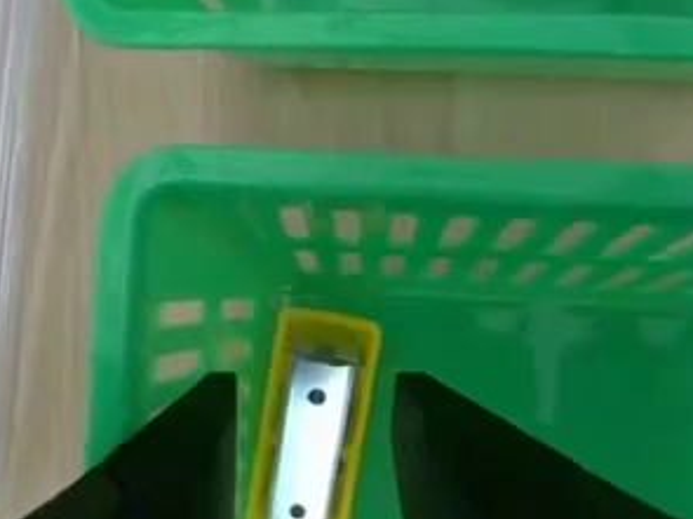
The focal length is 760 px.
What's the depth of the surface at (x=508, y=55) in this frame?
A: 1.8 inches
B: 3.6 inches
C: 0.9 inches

B

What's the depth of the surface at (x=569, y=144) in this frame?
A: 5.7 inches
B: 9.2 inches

A

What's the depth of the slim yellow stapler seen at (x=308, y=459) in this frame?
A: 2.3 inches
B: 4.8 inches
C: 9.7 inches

B

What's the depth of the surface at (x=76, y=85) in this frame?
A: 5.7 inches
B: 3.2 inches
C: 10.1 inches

A

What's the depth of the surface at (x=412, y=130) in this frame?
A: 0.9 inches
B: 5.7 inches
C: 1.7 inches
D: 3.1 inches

B

